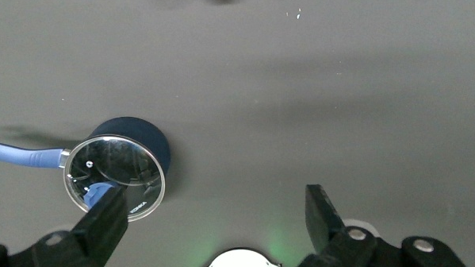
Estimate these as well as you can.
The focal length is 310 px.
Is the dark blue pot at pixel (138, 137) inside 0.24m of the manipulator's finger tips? no
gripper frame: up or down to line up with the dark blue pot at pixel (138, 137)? down
